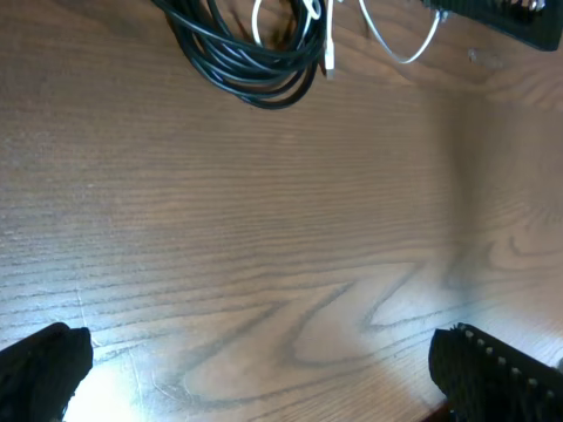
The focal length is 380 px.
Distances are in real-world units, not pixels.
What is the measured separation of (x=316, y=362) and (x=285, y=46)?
0.26 meters

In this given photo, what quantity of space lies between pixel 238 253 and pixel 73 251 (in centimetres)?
10.7

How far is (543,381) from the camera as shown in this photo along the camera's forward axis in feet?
0.22

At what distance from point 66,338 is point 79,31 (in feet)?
0.57

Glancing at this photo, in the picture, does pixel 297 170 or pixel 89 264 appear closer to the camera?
pixel 89 264

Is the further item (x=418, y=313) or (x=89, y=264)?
(x=418, y=313)

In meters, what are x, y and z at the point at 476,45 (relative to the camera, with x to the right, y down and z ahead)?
(0.223, -0.190, 0.445)

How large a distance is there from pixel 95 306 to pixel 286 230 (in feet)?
0.47

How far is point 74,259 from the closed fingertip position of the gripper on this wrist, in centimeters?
15.3

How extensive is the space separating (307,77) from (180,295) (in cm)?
18.4

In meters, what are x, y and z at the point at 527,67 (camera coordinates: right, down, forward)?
(0.335, -0.196, 0.533)

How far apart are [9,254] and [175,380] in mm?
128

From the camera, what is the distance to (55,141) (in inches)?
7.58

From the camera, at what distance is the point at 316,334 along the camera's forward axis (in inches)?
12.76

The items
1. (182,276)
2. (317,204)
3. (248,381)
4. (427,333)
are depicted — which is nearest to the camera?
(182,276)

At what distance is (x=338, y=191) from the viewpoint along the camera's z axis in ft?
1.07

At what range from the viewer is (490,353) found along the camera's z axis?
81mm

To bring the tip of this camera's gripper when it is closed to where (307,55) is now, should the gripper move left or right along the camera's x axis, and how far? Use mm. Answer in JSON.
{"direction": "right", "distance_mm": 24}

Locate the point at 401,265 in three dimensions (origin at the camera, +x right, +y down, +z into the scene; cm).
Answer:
(12.1, 5.5, 39.1)

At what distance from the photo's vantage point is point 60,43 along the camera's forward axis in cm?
19.0

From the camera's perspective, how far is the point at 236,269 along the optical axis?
0.27 metres

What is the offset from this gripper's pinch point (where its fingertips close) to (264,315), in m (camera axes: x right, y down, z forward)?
(-0.008, 0.046, 0.193)

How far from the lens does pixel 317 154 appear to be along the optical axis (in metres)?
0.31

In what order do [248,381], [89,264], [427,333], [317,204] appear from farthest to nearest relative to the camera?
[427,333]
[317,204]
[248,381]
[89,264]

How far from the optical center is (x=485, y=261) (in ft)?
1.66

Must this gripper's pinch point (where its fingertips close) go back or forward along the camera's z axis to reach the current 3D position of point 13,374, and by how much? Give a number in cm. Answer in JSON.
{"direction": "back", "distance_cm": 2.6}

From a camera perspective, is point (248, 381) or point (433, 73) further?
point (433, 73)
